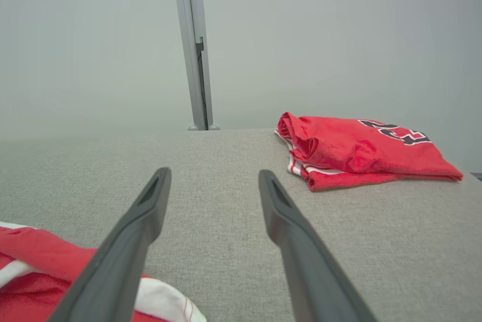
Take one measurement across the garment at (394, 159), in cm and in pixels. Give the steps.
Real size: about 20.4 cm
Edges: (289, 150), (452, 165)
Size in the image = sqrt((452 - 289)^2 + (165 - 150)^2) = 164 px
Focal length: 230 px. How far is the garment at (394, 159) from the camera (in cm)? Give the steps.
Depth = focal length * real size / size in the image = 230 * 20.4 / 164 = 28.6 cm
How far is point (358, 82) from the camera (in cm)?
62.7
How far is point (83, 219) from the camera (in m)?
0.25
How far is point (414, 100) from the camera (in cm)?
63.4
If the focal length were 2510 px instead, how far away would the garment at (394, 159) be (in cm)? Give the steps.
Depth = focal length * real size / size in the image = 2510 * 20.4 / 164 = 312.2 cm
